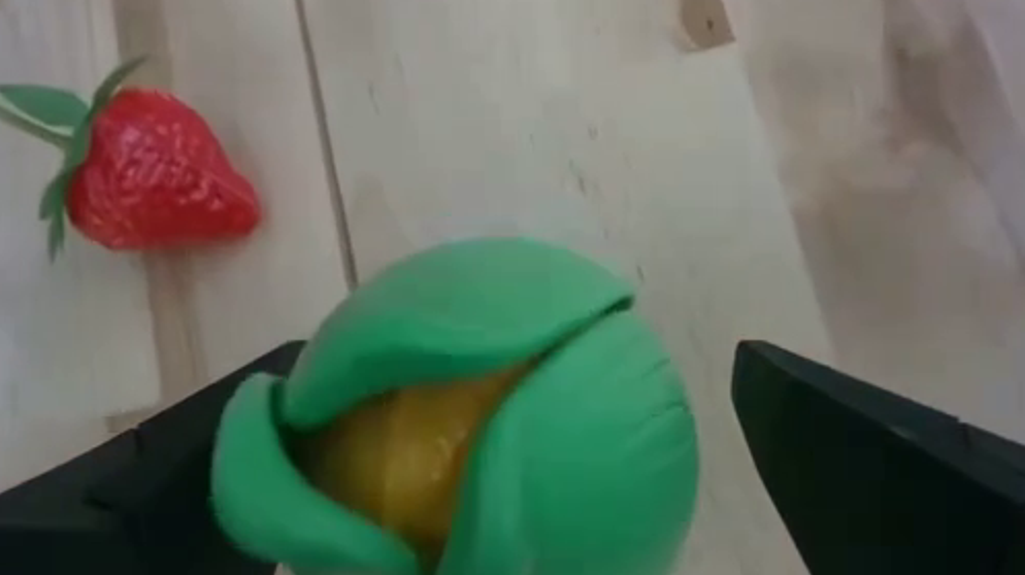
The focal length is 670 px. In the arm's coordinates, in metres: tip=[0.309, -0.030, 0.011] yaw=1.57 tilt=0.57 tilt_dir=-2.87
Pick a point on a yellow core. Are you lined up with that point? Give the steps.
Yellow core: at (465, 423)
Going straight down, the gripper lands at: (545, 370)
Offset right in the image ≈ -0.004 m
Offset up in the image ≈ -0.005 m
Image right, in the arm's axes = (cos(yaw), sin(yaw)) = (cos(1.57), sin(1.57)) = (0.001, 1.000)
Image up, in the arm's axes = (-sin(yaw), cos(yaw)) = (-1.000, 0.001)
Move = offset right × image right + offset up × image up = -0.004 × (0.001, 1.000) + (-0.005) × (-1.000, 0.001) = (0.005, -0.004) m
Goal = tip + move = (0.309, -0.030) + (0.005, -0.004) = (0.314, -0.034) m
Distance to move = √(0.005² + (-0.004)²) = 0.006 m
Lined up (within 0.02 m)? 0.006 < 0.02, so yes
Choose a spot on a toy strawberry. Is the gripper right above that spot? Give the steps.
Toy strawberry: at (155, 176)
Going straight down, the gripper lands at: (545, 370)
Offset right in the image ≈ -0.068 m
Offset up in the image ≈ 0.034 m
Image right, in the arm's axes = (cos(yaw), sin(yaw)) = (cos(1.57), sin(1.57)) = (0.001, 1.000)
Image up, in the arm's axes = (-sin(yaw), cos(yaw)) = (-1.000, 0.001)
Move = offset right × image right + offset up × image up = -0.068 × (0.001, 1.000) + 0.034 × (-1.000, 0.001) = (-0.034, -0.068) m
Goal = tip + move = (0.309, -0.030) + (-0.034, -0.068) = (0.275, -0.098) m
Distance to move = √((-0.034)² + (-0.068)²) = 0.076 m
Lined up (within 0.02 m)? 0.076 ≥ 0.02, so no
